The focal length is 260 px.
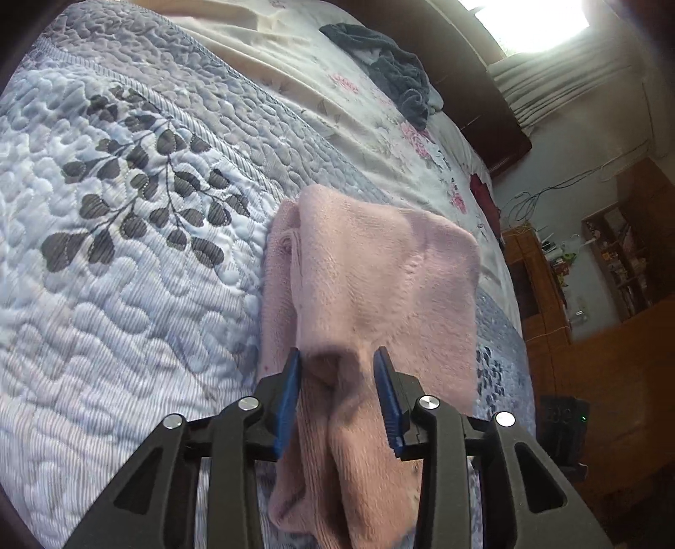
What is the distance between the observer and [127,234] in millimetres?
118

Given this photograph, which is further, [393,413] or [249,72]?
[249,72]

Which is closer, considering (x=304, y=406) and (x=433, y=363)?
(x=304, y=406)

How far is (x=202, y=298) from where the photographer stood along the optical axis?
0.482 feet

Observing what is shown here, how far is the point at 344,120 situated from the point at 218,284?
403mm

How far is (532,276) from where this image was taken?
5.500 feet

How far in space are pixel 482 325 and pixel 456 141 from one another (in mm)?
1060

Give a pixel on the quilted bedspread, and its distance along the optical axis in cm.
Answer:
(127, 275), 11.3 cm

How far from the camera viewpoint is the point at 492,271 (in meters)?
0.763

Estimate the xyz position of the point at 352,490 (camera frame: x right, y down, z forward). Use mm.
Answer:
(8, 106, 104)

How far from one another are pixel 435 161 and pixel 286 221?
0.751 m

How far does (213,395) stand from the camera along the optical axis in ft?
0.423

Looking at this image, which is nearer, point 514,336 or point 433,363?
point 433,363

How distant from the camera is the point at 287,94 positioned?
1.030 feet

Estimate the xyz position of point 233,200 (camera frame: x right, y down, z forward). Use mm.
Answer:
(-85, -72, 193)

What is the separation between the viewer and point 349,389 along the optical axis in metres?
0.127

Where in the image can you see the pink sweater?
[380, 287]

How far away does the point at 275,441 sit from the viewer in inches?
2.56

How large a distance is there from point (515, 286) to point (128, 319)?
2.340 metres

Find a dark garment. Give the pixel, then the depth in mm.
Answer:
[392,72], 692 mm
